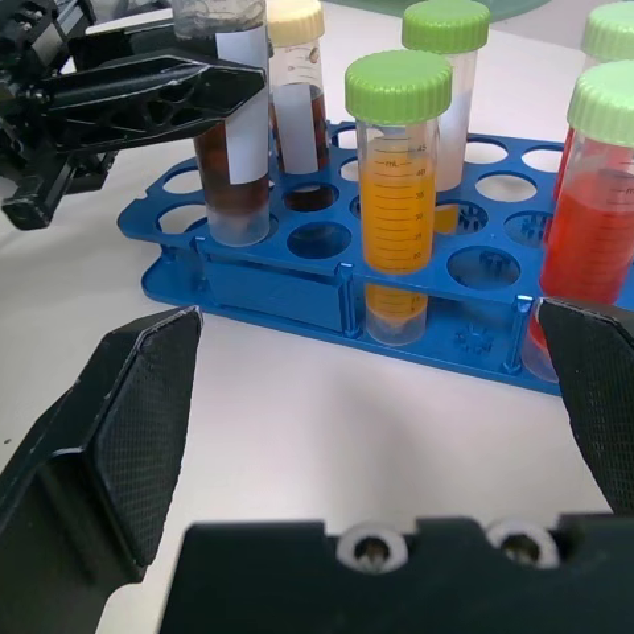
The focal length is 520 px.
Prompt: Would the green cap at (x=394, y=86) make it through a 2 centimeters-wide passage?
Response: nope

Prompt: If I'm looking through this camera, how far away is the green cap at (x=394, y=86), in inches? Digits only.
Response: 6.0

